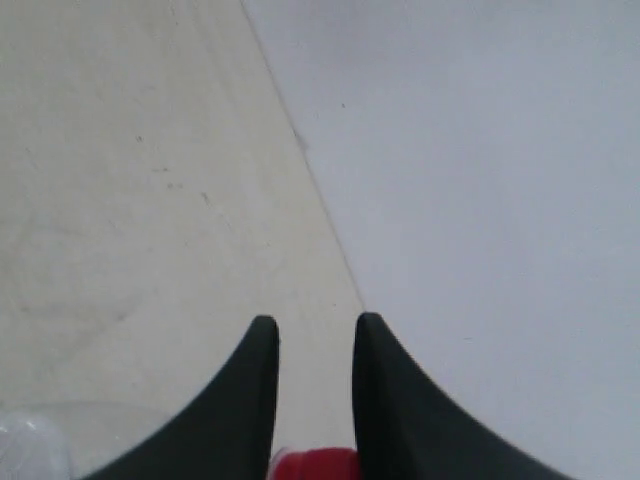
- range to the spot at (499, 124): 33.5 centimetres.
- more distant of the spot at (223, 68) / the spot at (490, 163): The spot at (223, 68).
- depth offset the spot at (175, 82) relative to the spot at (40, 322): 9.6 centimetres.
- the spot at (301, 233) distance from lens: 44.8 centimetres.
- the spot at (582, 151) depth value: 30.6 centimetres.
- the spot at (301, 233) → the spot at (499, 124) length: 19.4 centimetres.
